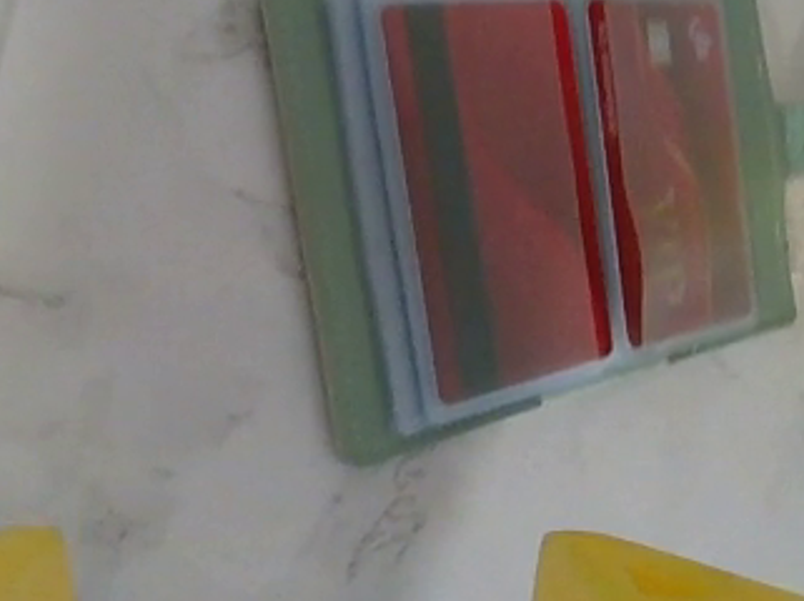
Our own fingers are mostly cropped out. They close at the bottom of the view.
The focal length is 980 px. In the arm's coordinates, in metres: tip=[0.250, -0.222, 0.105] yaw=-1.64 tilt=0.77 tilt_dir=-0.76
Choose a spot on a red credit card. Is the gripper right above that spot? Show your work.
Red credit card: pixel (657, 48)
Where the gripper would land: (30, 463)
Offset right in the picture: about 0.155 m
Offset up in the picture: about 0.097 m
Picture right, in the arm's axes = (cos(yaw), sin(yaw)) = (cos(-1.64), sin(-1.64)) = (-0.069, -0.998)
Picture up, in the arm's axes = (-sin(yaw), cos(yaw)) = (0.998, -0.069)
Move = offset right * picture right + offset up * picture up = 0.155 * (-0.069, -0.998) + 0.097 * (0.998, -0.069) = (0.086, -0.161) m
New position = tip + move = (0.250, -0.222) + (0.086, -0.161) = (0.336, -0.383) m
Length of the move = sqrt(0.086^2 + (-0.161)^2) = 0.183 m
Lined up (within 0.02 m)? 0.183 >= 0.02, so no
